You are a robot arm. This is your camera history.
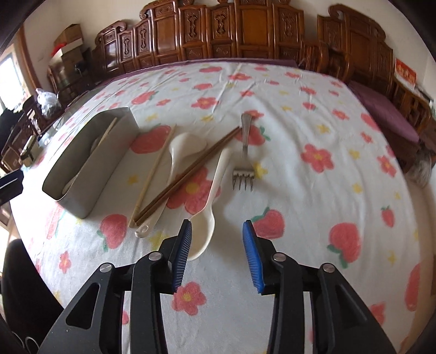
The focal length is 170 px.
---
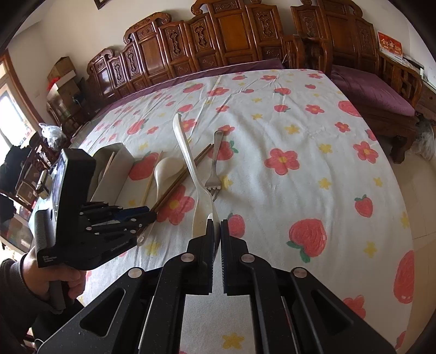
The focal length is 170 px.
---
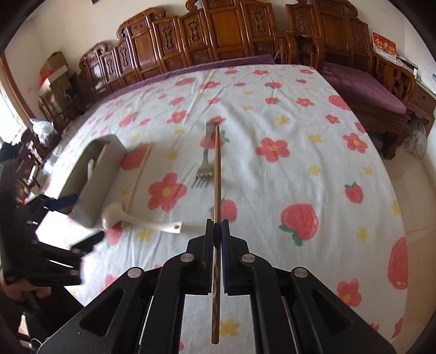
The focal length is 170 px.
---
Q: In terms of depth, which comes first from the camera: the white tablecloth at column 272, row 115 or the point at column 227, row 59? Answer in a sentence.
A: I'd say the white tablecloth at column 272, row 115.
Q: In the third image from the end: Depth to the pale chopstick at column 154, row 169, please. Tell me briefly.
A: 0.224 m or so.
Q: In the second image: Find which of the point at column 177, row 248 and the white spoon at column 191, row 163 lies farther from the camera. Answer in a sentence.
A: I'd go with the point at column 177, row 248.
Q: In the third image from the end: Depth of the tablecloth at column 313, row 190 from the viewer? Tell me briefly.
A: Around 0.181 m.
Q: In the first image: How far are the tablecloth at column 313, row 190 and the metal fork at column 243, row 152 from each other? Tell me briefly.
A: Roughly 0.106 m in a straight line.
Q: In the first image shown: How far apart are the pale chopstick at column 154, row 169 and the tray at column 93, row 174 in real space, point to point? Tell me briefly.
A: Approximately 0.095 m.
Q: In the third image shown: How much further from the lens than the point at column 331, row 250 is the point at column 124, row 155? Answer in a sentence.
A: It's 0.183 m farther away.
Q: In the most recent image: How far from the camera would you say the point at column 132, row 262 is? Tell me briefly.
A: About 0.195 m.
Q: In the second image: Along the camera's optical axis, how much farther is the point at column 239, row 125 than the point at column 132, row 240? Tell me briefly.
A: Something like 0.165 m.
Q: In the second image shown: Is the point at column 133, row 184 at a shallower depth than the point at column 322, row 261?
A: no
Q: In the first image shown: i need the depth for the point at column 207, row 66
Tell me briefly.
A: Looks like 0.510 m.
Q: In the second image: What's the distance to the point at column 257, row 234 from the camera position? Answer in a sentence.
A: It's roughly 0.192 m from the lens.
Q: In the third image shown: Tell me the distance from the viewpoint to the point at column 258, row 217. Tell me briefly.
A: Around 0.199 m.
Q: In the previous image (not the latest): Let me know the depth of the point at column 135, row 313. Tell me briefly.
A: 0.047 m from the camera.
